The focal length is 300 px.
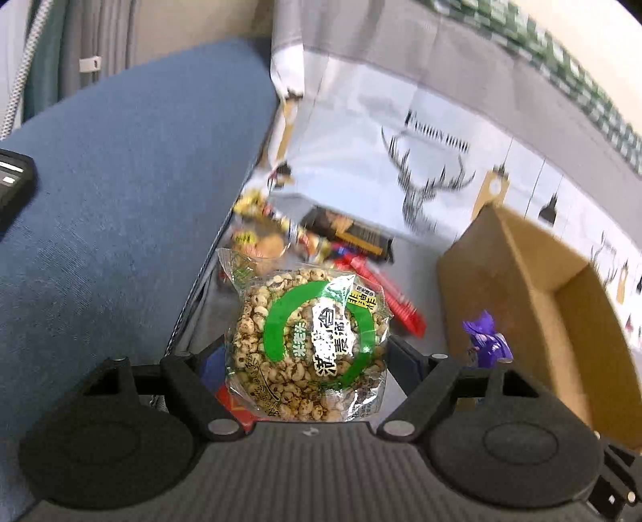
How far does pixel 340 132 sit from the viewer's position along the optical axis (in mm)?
468

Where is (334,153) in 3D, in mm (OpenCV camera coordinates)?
(36, -194, 477)

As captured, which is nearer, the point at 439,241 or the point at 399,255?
the point at 399,255

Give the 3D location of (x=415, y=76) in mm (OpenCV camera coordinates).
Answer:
(175, -328, 410)

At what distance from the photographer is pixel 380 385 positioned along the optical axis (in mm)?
133

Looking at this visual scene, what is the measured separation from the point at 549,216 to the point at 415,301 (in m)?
0.448

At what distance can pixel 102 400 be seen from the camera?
6.0 cm

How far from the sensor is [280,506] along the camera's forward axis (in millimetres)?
39

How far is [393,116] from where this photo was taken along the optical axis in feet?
1.489

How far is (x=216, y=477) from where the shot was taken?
44mm

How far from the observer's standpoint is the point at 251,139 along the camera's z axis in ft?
0.990

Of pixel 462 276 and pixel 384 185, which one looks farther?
pixel 384 185

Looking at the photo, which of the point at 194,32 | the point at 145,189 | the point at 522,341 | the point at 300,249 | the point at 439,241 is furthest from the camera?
the point at 194,32

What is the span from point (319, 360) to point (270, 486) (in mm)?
83

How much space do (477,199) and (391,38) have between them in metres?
0.334

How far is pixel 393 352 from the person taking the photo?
0.419 ft

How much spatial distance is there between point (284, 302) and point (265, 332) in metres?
0.015

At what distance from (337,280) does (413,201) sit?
16.26 inches

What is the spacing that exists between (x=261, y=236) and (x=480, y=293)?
0.244 m

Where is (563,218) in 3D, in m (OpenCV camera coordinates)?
(0.572, -0.115, 0.495)

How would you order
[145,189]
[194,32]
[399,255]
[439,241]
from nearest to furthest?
[145,189]
[399,255]
[439,241]
[194,32]

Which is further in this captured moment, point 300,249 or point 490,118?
point 490,118

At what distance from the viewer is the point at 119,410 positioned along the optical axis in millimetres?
58
